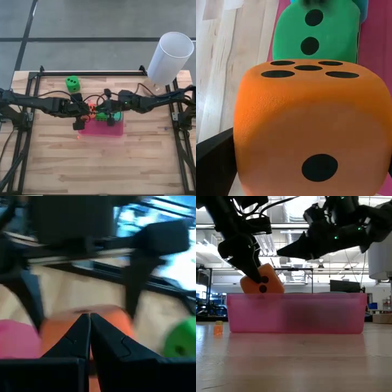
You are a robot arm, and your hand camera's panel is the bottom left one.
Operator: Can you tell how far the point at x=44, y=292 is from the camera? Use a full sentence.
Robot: The estimated depth of the point at x=44, y=292 from the camera is 15.7 inches.
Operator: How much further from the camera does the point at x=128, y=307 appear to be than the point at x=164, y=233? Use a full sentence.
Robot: The camera's distance to the point at x=128, y=307 is greater than its distance to the point at x=164, y=233 by 1.2 inches.
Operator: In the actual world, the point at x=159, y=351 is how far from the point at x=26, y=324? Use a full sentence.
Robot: The segment joining the point at x=159, y=351 and the point at x=26, y=324 has a length of 10.1 inches.
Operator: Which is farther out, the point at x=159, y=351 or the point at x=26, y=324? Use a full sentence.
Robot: In terms of distance to the camera, between the point at x=159, y=351 and the point at x=26, y=324 the larger belongs to the point at x=159, y=351.
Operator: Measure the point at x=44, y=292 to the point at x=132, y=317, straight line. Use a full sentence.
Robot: The 3D distance between the point at x=44, y=292 and the point at x=132, y=317 comes to 10.8 inches.
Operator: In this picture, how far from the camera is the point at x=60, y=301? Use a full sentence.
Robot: The photo places the point at x=60, y=301 at a depth of 15.4 inches.
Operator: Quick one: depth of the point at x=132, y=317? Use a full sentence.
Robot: The depth at the point at x=132, y=317 is 6.9 inches.
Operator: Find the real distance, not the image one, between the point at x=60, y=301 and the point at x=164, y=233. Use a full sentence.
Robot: Between the point at x=60, y=301 and the point at x=164, y=233, the distance is 11.3 inches.
